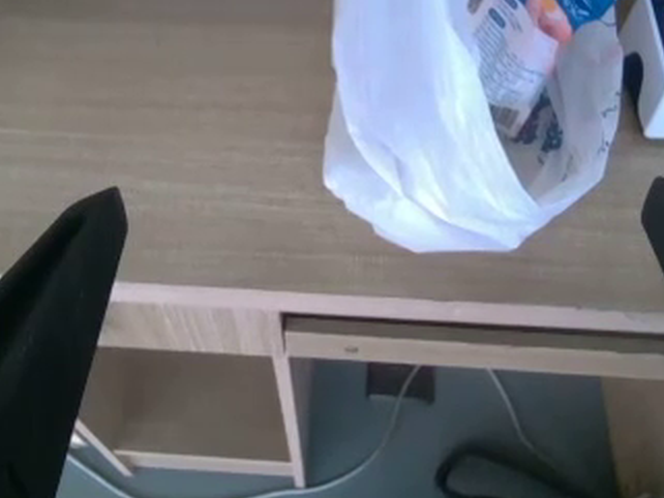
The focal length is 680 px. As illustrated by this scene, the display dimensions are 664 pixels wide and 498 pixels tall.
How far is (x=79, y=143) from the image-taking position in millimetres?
497

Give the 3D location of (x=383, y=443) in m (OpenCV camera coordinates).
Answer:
(0.077, 0.300, 1.065)

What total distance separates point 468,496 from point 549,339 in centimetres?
58.9

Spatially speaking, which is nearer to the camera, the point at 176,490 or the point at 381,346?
the point at 381,346

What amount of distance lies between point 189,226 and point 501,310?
0.695 ft

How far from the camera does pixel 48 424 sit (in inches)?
3.70

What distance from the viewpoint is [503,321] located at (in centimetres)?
44.2

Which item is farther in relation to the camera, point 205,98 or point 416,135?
point 205,98

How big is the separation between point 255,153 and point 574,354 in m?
0.285

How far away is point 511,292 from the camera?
44.0 centimetres

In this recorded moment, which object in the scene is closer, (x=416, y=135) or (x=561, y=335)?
(x=416, y=135)

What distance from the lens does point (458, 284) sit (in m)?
0.442

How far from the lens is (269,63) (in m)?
0.551

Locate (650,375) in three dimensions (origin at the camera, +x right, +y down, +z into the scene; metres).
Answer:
(0.259, 0.103, 0.566)

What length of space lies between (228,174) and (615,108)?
10.37 inches

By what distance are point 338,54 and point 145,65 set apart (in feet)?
0.602

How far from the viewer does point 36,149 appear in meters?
0.493

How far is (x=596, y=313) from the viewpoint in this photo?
43.7cm

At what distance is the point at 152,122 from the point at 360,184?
7.13 inches

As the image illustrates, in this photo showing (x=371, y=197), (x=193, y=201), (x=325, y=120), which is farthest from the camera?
(x=325, y=120)

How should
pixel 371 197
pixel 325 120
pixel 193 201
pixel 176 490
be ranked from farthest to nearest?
1. pixel 176 490
2. pixel 325 120
3. pixel 193 201
4. pixel 371 197

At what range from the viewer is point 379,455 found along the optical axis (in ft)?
3.456

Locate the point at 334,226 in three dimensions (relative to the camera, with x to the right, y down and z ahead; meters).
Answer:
(0.000, -0.015, 0.464)
